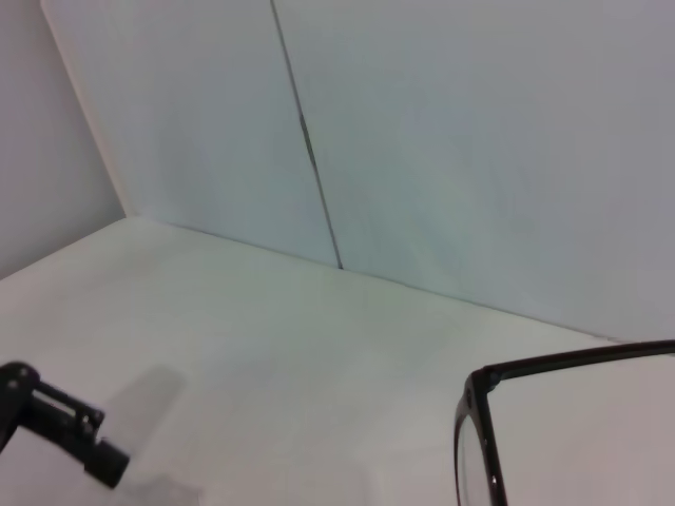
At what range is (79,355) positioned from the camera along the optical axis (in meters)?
0.586

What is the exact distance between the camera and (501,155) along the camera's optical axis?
435mm

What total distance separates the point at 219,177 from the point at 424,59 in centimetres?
31.3

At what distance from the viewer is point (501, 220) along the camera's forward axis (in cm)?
46.6

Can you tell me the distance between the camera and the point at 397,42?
0.446m

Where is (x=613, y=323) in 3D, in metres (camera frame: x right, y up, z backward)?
(0.188, -0.048, -0.452)

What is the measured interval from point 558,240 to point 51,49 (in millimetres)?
626

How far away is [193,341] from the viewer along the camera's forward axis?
0.572 meters

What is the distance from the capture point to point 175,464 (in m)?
0.447

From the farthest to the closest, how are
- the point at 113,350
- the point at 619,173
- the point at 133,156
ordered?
the point at 133,156, the point at 113,350, the point at 619,173

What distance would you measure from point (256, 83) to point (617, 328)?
35.5 centimetres

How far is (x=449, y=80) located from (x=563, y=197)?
10.9 centimetres

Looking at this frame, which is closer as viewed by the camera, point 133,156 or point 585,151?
point 585,151

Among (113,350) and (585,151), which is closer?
(585,151)

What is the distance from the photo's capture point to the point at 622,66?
35.3 centimetres

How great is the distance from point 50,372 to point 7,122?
33.5cm

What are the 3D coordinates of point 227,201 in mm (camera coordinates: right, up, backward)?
(-129, 58, -701)

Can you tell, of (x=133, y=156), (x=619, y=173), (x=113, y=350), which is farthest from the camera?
(x=133, y=156)

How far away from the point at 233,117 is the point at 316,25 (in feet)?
0.510

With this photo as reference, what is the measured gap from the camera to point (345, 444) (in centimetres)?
43.2

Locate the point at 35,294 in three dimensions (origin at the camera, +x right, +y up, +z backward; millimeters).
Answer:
(-345, -45, -719)

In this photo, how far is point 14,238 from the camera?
0.786 m

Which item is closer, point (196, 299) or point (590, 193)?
point (590, 193)
